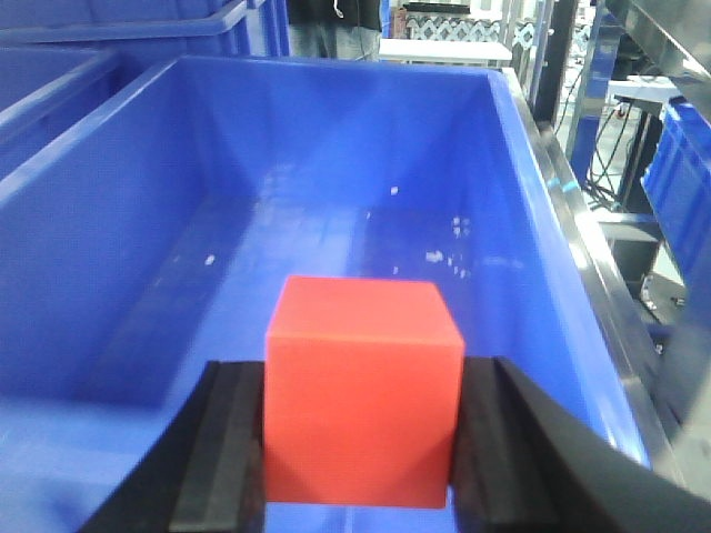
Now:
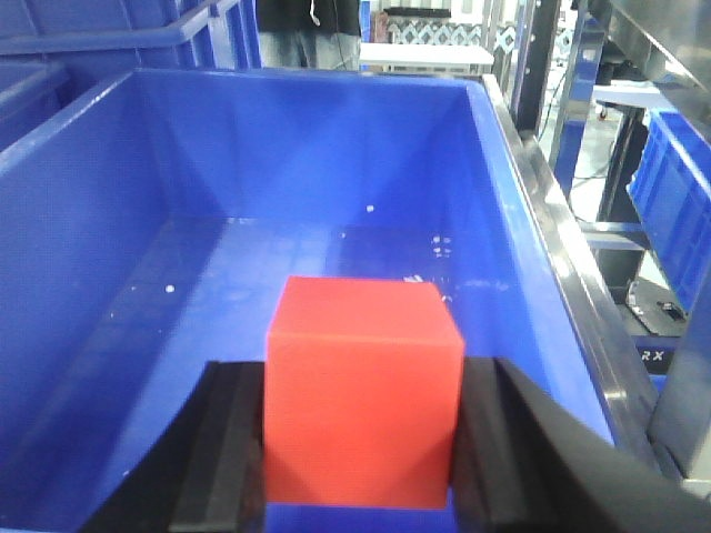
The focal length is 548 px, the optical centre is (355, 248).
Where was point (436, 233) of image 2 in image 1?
[455, 215]
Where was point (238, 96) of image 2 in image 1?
[274, 82]
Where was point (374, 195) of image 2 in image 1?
[398, 178]
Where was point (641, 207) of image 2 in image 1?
[655, 198]
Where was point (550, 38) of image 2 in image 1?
[568, 33]
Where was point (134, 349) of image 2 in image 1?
[180, 311]
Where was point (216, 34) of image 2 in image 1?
[252, 25]
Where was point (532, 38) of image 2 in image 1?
[551, 31]
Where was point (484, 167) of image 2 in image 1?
[505, 147]
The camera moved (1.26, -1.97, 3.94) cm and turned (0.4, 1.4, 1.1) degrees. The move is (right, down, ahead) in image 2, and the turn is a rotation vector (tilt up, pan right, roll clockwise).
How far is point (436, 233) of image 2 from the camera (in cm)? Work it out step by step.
In image 1: (455, 215)
Lens distortion: small
Corrected for the turn = (455, 215) rotated by (-0.4, -1.4, -1.1) degrees = (441, 217)
Shift in y = 217 − 233 = -16 px
Pixels from centre = 217 − 248 = -31 px
Depth = (focal length × move down − pixels from centre × move ahead) ÷ shift = (548 × (-1.97) − (-31) × 3.94) ÷ (-16) = (-1079.56 − (-122.14)) ÷ (-16) = -957.42 ÷ (-16) = 59.8 cm
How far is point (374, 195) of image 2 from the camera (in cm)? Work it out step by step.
In image 1: (398, 178)
Lens distortion: small
Corrected for the turn = (398, 178) rotated by (-0.4, -1.4, -1.1) degrees = (383, 181)
Shift in y = 181 − 195 = -14 px
Pixels from centre = 181 − 248 = -67 px
Depth = (focal length × move down − pixels from centre × move ahead) ÷ shift = (548 × (-1.97) − (-67) × 3.94) ÷ (-14) = (-1079.56 − (-263.98)) ÷ (-14) = -815.58 ÷ (-14) = 58.3 cm
